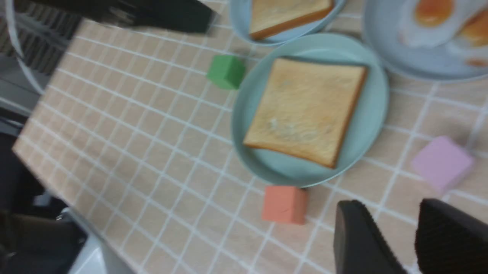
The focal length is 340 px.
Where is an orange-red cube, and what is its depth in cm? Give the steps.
Position in the image: (284, 203)
Endpoints: (264, 201), (307, 207)
Span in the image = √((307 - 264)² + (207 - 201)²) = 43 px
Real span ≈ 4.7 cm
Distance = focal length × real span / span in the image = 340 × 4.7 / 43 = 37.2 cm
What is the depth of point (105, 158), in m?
0.595
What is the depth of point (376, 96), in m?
0.369
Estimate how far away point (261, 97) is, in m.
0.458
